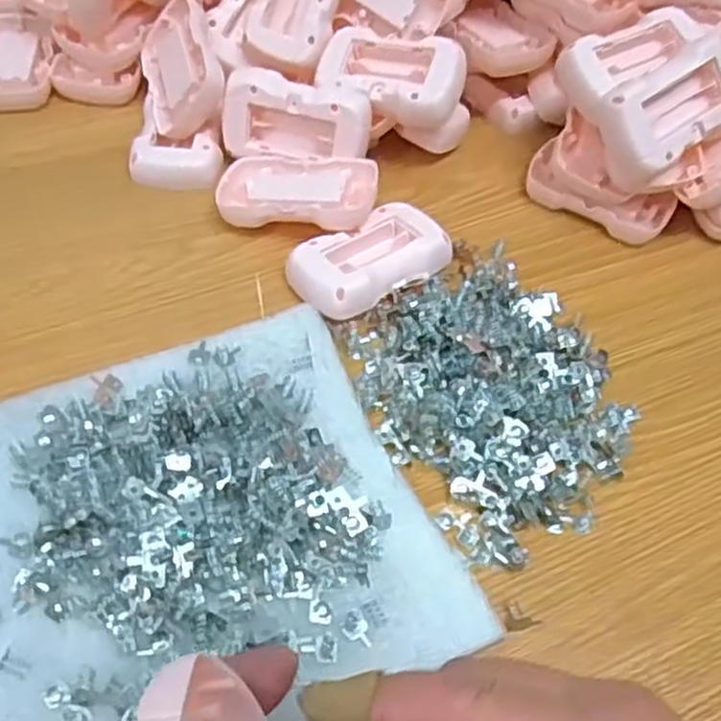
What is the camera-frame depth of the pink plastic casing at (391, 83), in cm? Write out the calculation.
Opposite edges: (316, 69), (464, 86)
Physical size parallel to the image plane: about 8.9 cm
Size in pixels = sqrt((464 - 316)^2 + (86 - 69)^2) = 149 px
Focal length: about 740 px
Depth = focal length * physical size / size in pixels = 740 * 8.9 / 149 = 44.2 cm
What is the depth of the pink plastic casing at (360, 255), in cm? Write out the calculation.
Opposite edges: (297, 296), (439, 225)
Physical size parallel to the image plane: about 8.7 cm
Size in pixels = sqrt((439 - 297)^2 + (296 - 225)^2) = 159 px
Depth = focal length * physical size / size in pixels = 740 * 8.7 / 159 = 40.5 cm
